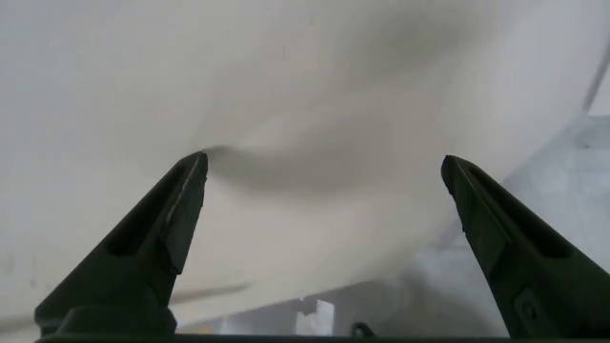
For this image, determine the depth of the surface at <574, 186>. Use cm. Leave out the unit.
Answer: 55.5
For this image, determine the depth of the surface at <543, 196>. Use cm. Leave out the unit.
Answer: 58.0
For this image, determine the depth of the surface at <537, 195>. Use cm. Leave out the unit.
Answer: 58.9
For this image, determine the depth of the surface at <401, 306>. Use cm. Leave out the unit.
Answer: 69.4
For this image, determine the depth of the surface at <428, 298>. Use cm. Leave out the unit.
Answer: 66.1
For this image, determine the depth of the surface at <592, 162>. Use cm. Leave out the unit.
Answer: 54.6
